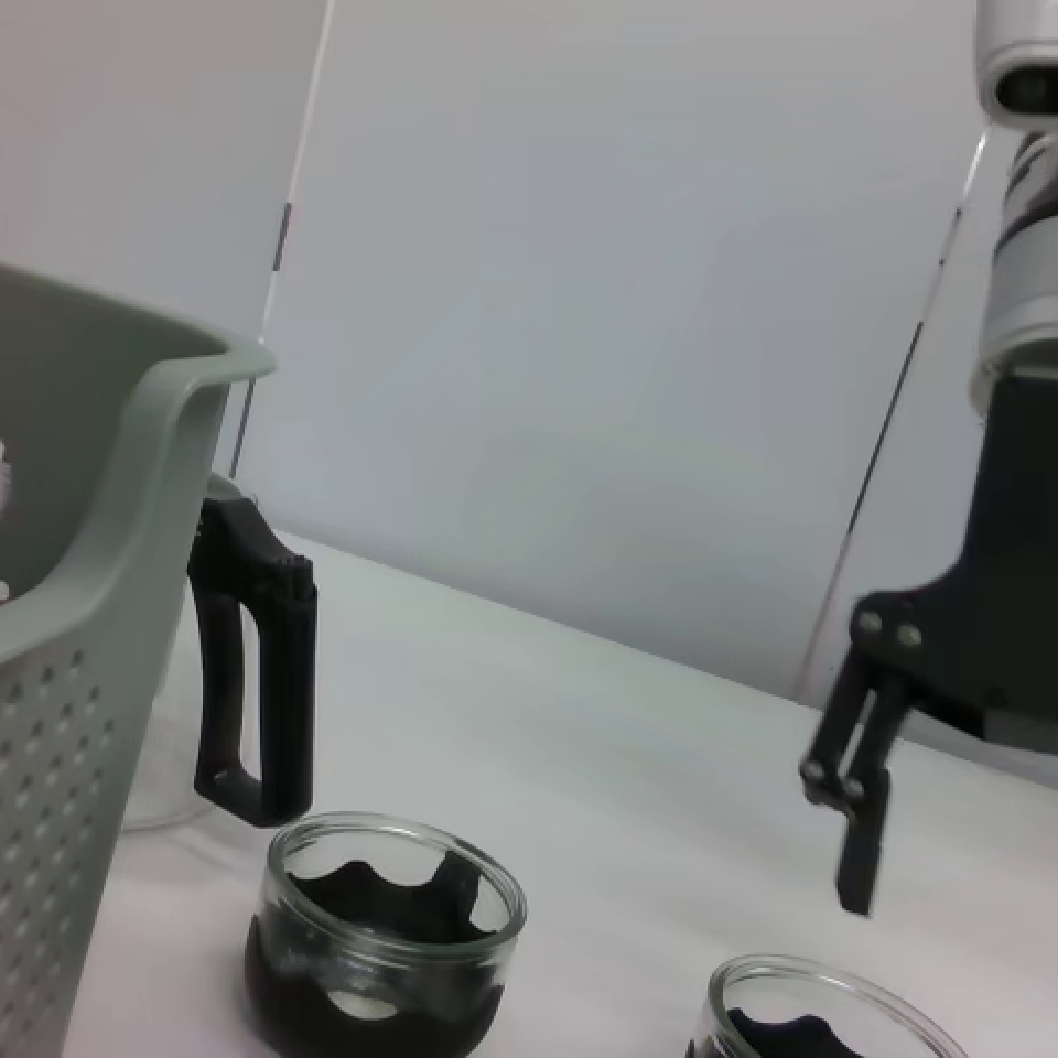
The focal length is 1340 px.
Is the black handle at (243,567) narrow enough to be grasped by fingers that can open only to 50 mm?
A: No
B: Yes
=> B
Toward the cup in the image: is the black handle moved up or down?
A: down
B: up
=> A
